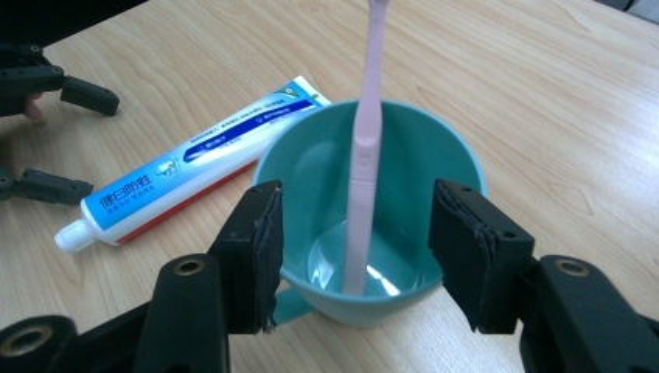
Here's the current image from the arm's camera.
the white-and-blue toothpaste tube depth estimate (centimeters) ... 21.5
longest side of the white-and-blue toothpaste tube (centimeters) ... 21.1
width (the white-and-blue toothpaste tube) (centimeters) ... 3.6
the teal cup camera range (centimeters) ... 15.4
